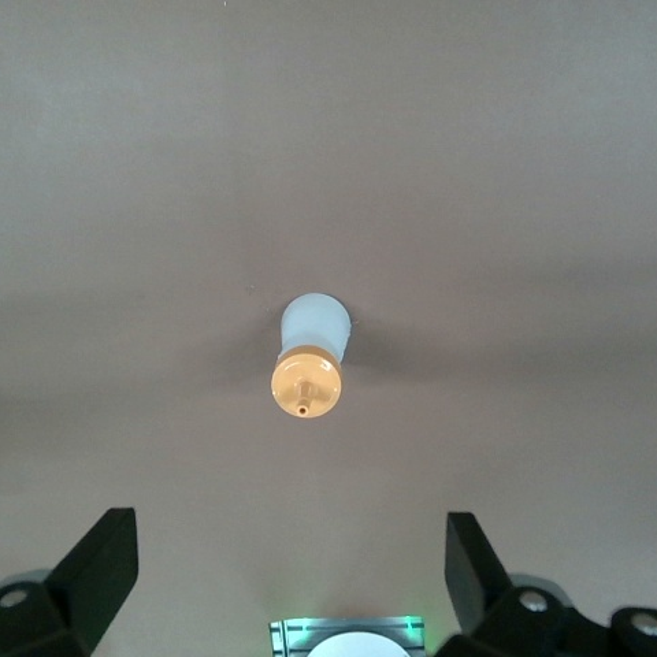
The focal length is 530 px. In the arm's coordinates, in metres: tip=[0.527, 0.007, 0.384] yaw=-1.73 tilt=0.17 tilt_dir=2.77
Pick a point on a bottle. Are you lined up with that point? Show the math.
Bottle: at (307, 360)
Spot straight below the gripper: (328, 283)
Gap right in the picture ~ -0.013 m
Gap up in the picture ~ -0.027 m
Picture right, in the arm's axes = (cos(yaw), sin(yaw)) = (cos(-1.73), sin(-1.73)) = (-0.159, -0.987)
Picture up, in the arm's axes = (-sin(yaw), cos(yaw)) = (0.987, -0.159)
Move = gap right * picture right + gap up * picture up = -0.013 * (-0.159, -0.987) + (-0.027) * (0.987, -0.159) = (-0.025, 0.017) m
New position = tip + move = (0.527, 0.007) + (-0.025, 0.017) = (0.502, 0.024) m
Length of the move = sqrt((-0.025)**2 + 0.017**2) = 0.030 m
Lined up (within 0.02 m)? 0.030 >= 0.02, so no
